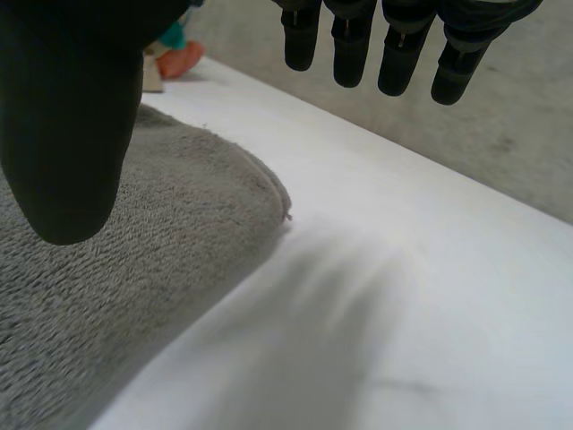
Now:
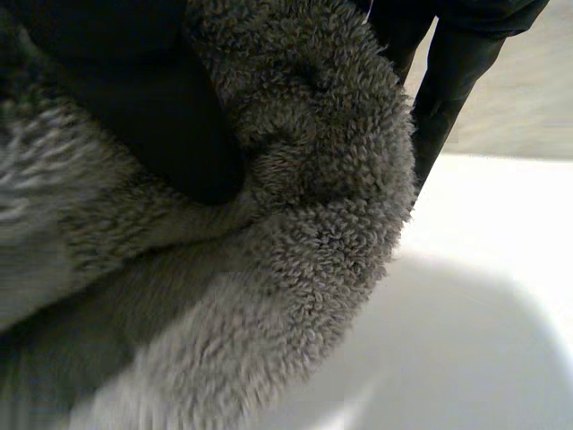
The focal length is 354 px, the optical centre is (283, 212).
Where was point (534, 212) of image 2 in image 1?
[543, 265]
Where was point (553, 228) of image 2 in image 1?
[551, 280]
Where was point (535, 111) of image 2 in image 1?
[569, 182]
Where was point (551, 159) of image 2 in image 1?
[562, 220]
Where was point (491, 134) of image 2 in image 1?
[529, 186]
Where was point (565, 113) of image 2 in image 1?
out of view
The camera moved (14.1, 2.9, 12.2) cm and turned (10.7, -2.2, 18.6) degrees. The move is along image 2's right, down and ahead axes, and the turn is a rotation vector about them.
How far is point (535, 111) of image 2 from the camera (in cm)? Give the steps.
Match in image 1: (569, 182)
Lens distortion: small
With the camera's turn undone = (569, 182) rotated by (-10.7, 2.2, -18.6) degrees = (571, 154)
Parallax in y = 154 - 111 = 43 px
Pixels from centre = 154 - 212 = -58 px
Depth = (focal length * move down - pixels from centre * move ahead) / parallax = (354 * 2.9 - (-58) * 12.2) / 43 = (1026.6 - (-707.6)) / 43 = 1734.2 / 43 = 40.3 cm
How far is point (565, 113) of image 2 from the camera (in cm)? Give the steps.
Match in image 1: out of view, so can't triangulate
Depth by eye ~ 39.3 cm
